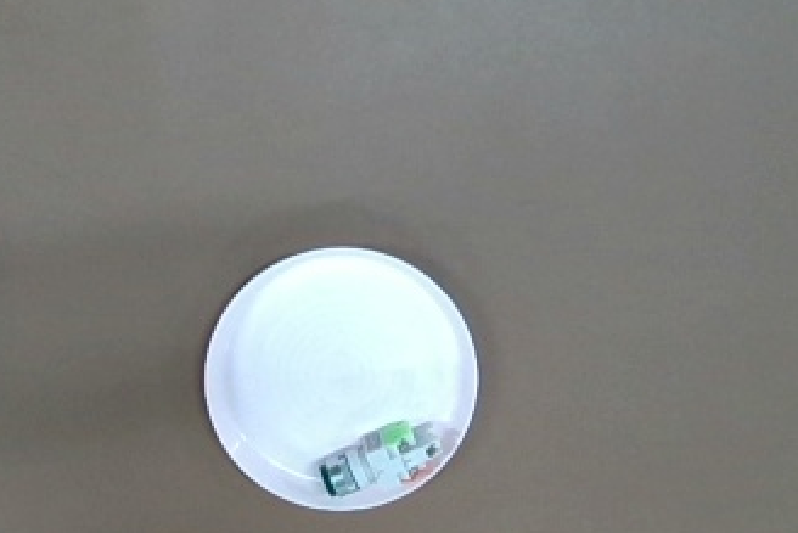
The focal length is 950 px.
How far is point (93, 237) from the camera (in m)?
0.64
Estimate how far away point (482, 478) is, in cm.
66.7
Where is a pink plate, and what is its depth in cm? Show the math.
Location: (283, 341)
Opposite edges: (245, 474), (436, 283)
Size in pixels = √((436 - 245)² + (474 - 283)²) = 270 px
Physical size ≈ 18.5 cm
Distance = focal length × physical size / size in pixels = 950 × 18.5 / 270 = 65.1 cm
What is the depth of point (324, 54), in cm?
61.8
